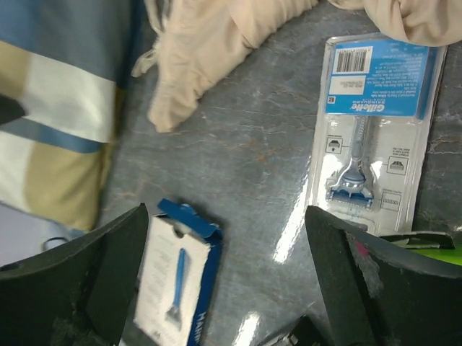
Along the direction of approach, how far does the beige cloth located at (207, 36) lie ahead of the tips?
(A) 14.9 cm (B) 27.6 cm (C) 8.1 cm (D) 51.2 cm
B
Please say whether the white label located at (342, 84) lies to the right of the robot's hand.
(A) Yes (B) No
A
In this picture, the beige cloth located at (207, 36) is left of the gripper or right?
(A) right (B) left
B
How far must the arm move sideways so the gripper is aligned with the blister pack located at (380, 81)?
(A) 14.1 cm to the left (B) 14.1 cm to the right
B
fingertips to the blister pack located at (380, 81), forward component along the gripper's pointing direction only?
(A) 9.0 cm (B) 14.8 cm
B
How far does the arm still need to advance before the fingertips are even with the white label located at (342, 84)?
(A) 61.9 cm (B) 16.3 cm (C) 25.5 cm (D) 39.7 cm
B
